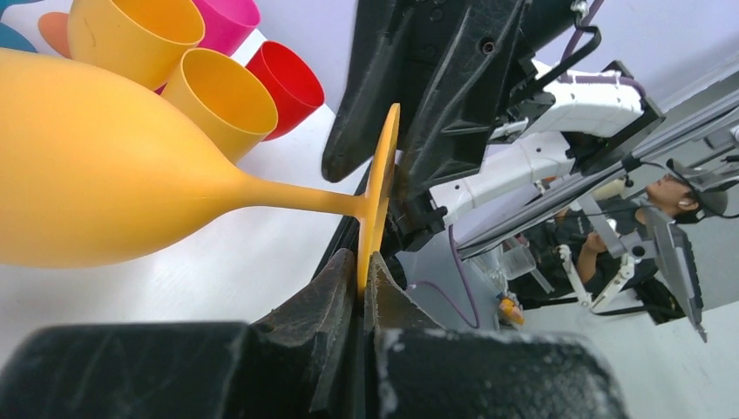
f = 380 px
The point at (554, 155) lies at roughly 49.6 centimetres from the camera.
In this image, the depth of the point at (560, 319) is roughly 277.1 centimetres.
From where the picture was taken, the point at (505, 65) is about 18.1 centimetres away.
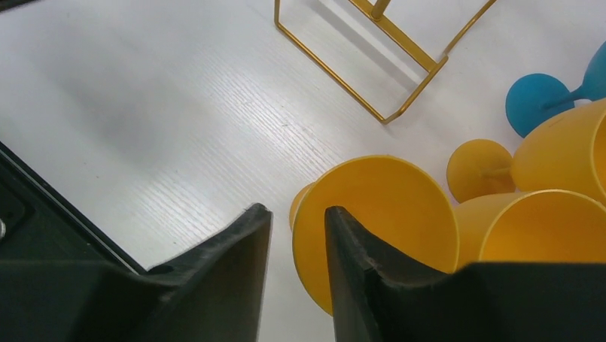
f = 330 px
The point at (224, 185) lies at roughly 31.8 centimetres from the camera.
In this image, the depth of the point at (273, 177) is roughly 32.1 centimetres.
From where the picture was taken, the point at (348, 213) is about 13.0 centimetres away.
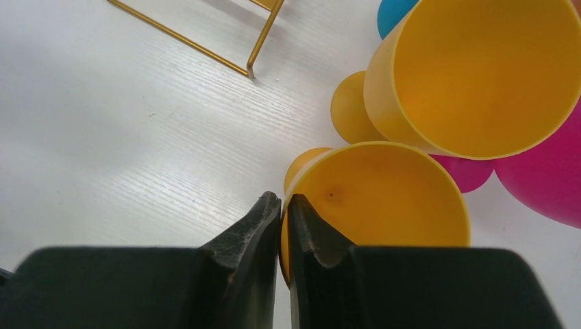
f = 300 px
The point at (175, 155) lies at roughly 28.2 centimetres from the camera.
In this image, the depth of the point at (263, 71) is roughly 28.1 centimetres.
From where the picture was taken, the point at (158, 190) is about 28.4 centimetres away.
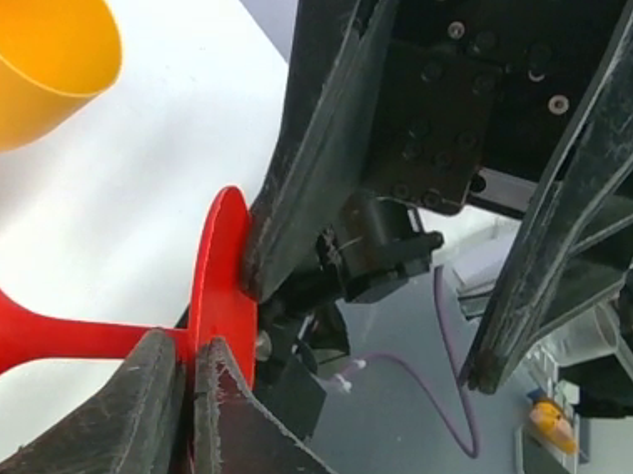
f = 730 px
The point at (204, 433) lies at roughly 9.2 centimetres from the camera.
In this image, the depth of the point at (364, 459) is roughly 64.6 centimetres.
From where the picture was taken, the point at (164, 152) is about 59.3 centimetres away.
